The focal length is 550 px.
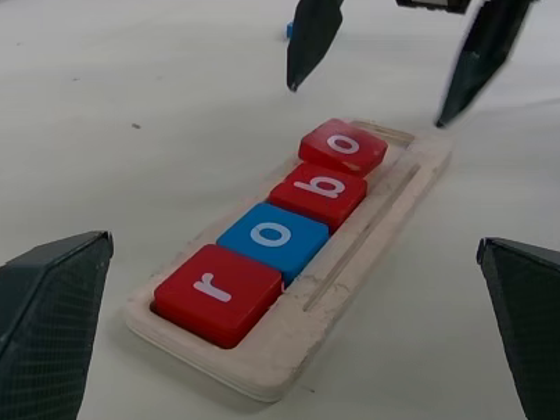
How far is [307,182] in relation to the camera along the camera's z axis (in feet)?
0.698

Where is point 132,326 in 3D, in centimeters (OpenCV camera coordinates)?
(-4.3, 3.4, 15.7)

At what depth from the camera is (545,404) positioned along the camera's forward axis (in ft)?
0.263

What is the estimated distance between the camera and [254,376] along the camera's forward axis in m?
0.138

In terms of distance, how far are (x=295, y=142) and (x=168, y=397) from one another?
0.141 metres

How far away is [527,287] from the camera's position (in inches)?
3.43

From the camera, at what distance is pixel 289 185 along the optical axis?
0.689ft

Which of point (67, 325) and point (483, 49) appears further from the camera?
point (483, 49)

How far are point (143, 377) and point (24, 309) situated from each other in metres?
0.092

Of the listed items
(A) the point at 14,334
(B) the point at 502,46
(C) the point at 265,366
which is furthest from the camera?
(B) the point at 502,46

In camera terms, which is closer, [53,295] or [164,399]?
[53,295]

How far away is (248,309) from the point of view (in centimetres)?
15.2

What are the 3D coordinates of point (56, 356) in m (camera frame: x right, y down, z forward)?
(-0.030, 0.020, 0.072)

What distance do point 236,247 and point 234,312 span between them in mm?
30

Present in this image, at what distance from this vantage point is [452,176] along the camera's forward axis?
23.9cm

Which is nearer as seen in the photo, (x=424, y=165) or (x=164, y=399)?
(x=164, y=399)

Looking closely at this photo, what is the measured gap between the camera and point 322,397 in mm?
147

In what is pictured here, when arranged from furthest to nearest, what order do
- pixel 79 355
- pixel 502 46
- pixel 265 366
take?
pixel 502 46
pixel 265 366
pixel 79 355

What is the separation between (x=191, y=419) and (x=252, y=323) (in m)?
0.030

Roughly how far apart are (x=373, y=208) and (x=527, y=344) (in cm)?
12.1

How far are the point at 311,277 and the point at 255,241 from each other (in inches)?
0.87

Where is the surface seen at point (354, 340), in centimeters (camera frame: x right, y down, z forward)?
(2.2, 3.9, 16.3)

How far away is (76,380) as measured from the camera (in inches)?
3.20
